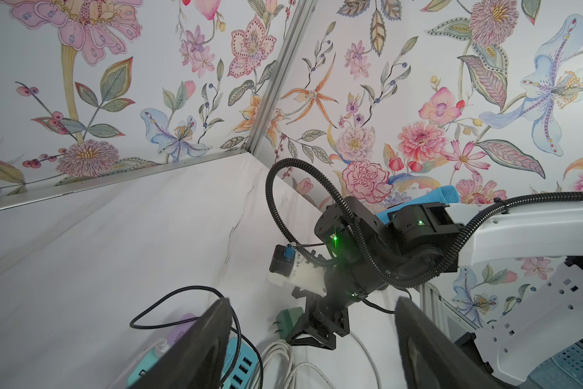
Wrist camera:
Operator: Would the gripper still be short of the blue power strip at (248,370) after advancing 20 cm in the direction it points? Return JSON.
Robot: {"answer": false}
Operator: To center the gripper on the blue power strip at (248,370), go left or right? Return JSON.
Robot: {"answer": "left"}
